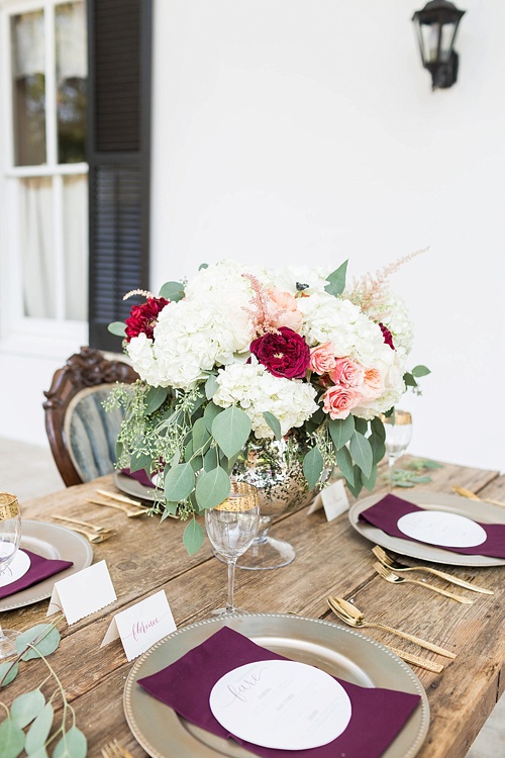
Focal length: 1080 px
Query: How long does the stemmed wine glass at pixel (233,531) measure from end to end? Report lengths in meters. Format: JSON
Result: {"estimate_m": 0.17}
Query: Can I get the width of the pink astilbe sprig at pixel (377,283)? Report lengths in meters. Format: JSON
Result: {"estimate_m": 0.04}
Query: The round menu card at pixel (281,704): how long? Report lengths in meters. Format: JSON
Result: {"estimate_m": 0.16}
